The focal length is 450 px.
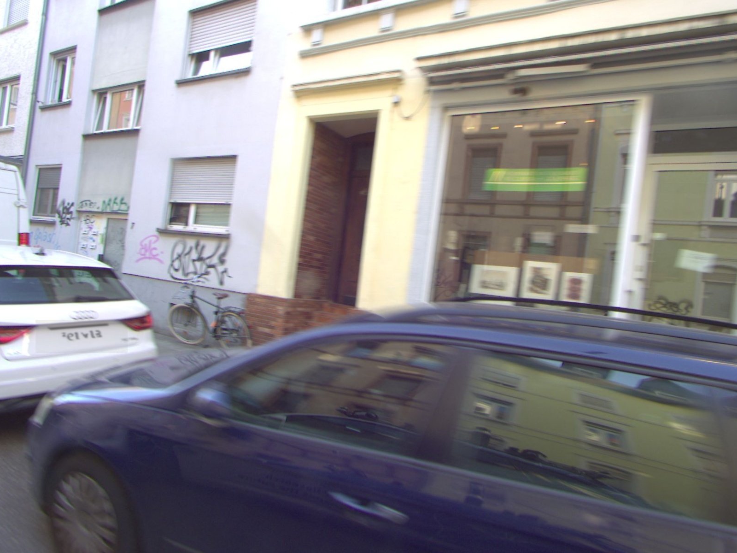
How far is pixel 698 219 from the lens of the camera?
8853mm

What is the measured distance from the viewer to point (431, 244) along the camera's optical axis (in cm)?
583

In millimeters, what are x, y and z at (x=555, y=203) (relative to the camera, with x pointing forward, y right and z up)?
(10166, 4117, 1545)

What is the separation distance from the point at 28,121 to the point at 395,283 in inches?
436

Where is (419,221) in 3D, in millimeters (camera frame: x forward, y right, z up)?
(5764, 645, 667)

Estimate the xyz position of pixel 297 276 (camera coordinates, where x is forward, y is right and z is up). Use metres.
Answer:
(6.95, -1.10, 0.00)

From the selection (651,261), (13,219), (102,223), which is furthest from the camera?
(102,223)

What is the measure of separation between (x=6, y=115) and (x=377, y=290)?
12564 mm

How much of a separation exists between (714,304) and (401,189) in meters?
6.91

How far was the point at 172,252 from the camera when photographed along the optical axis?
8156 millimetres

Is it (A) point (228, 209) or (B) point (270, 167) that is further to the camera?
(A) point (228, 209)

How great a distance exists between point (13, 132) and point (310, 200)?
9.77 metres

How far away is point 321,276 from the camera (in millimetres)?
7490

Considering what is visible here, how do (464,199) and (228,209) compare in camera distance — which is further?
(464,199)

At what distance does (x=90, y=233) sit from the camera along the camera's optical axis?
979 centimetres

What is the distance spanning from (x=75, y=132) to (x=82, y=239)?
7.62ft

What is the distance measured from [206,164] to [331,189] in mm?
2392

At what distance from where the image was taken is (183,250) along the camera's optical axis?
798 cm

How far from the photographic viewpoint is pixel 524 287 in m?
5.94

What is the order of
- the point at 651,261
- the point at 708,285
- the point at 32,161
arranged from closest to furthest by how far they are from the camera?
the point at 651,261 < the point at 708,285 < the point at 32,161

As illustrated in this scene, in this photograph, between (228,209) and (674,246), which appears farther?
(674,246)

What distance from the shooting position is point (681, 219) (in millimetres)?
8993

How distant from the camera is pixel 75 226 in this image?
10.0 meters
